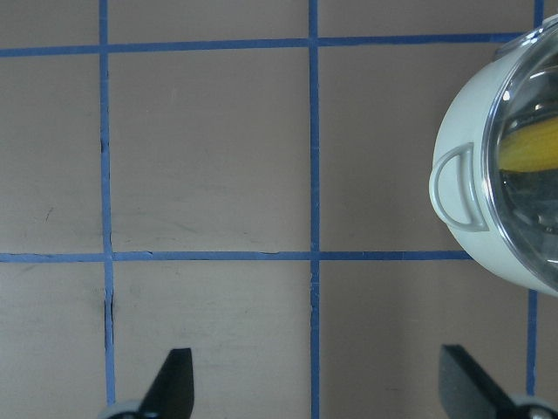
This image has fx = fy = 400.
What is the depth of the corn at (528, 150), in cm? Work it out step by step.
Actual size ≈ 4.2 cm
Edge pixels: (528, 126), (528, 171)
Size in pixels = 171 - 126 = 45 px
Distance from the camera = focal length · actual size / size in pixels = 400 · 4.2 / 45 = 37.3 cm
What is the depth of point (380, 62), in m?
0.443
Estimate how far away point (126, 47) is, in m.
0.456
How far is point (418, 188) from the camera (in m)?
0.446
